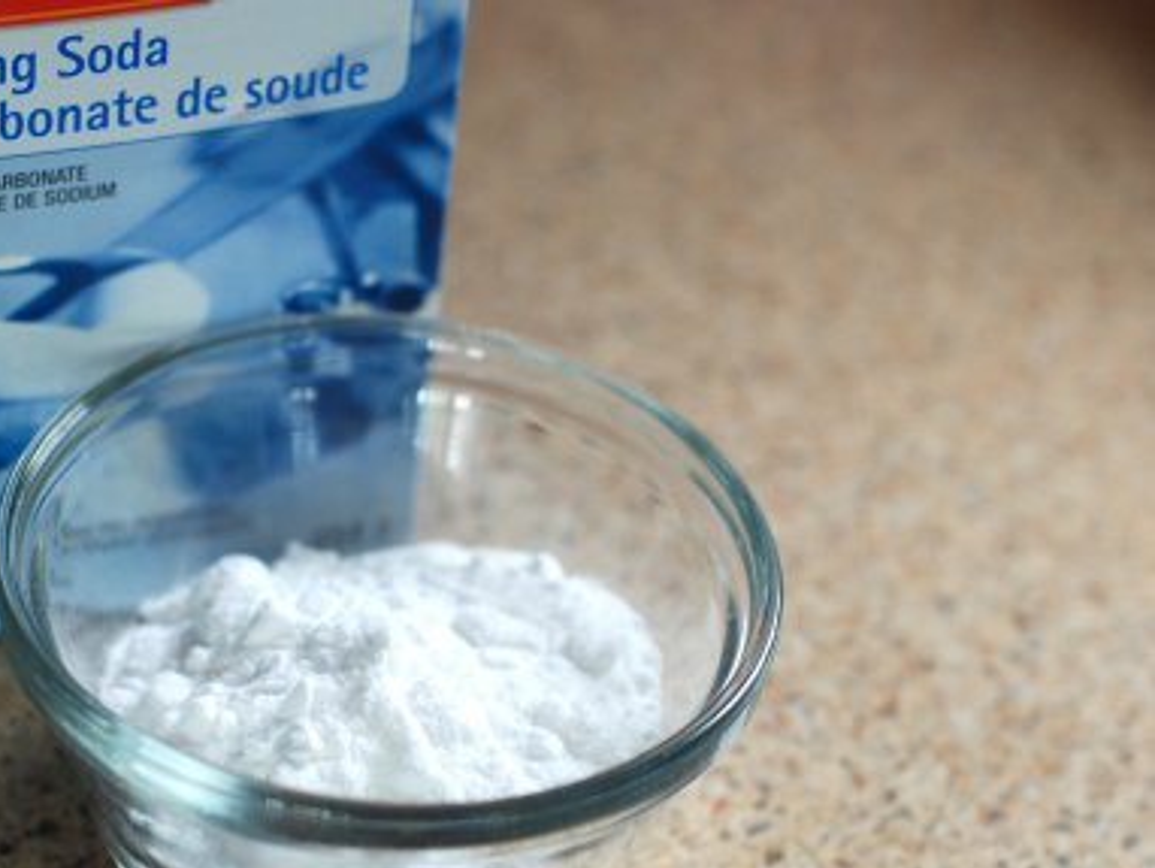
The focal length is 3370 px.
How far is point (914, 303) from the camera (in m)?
0.55
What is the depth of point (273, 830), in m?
0.38
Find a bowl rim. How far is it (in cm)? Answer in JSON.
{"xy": [340, 812], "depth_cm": 37.7}
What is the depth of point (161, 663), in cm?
42.4
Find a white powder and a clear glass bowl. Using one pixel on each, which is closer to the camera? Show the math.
White powder: pixel (394, 672), depth ≈ 40.6 cm
Clear glass bowl: pixel (373, 488), depth ≈ 46.9 cm
Comparison: 40.6 < 46.9
Answer: white powder
